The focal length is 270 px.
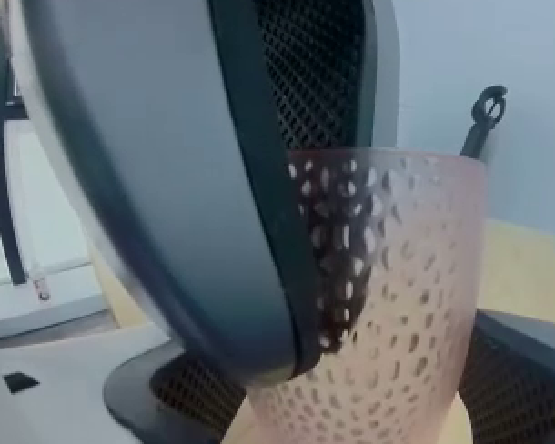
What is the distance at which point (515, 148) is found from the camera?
1024mm

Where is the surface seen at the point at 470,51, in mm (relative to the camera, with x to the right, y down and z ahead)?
(1014, -919, 1062)

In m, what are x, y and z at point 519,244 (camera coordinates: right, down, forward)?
(0.386, 0.053, 0.341)

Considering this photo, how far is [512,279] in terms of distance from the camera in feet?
0.840

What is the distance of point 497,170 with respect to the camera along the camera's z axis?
112.3 cm

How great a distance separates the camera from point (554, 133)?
2.816 ft

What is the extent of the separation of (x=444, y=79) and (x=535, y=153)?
661 millimetres

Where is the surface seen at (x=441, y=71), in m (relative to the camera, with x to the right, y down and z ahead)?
(0.901, -0.847, 1.216)

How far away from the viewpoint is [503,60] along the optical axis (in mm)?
948

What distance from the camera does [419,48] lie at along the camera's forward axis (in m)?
1.275

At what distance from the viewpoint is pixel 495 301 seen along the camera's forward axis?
0.226 meters

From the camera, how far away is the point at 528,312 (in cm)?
20.2

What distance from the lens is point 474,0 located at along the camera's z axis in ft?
3.128
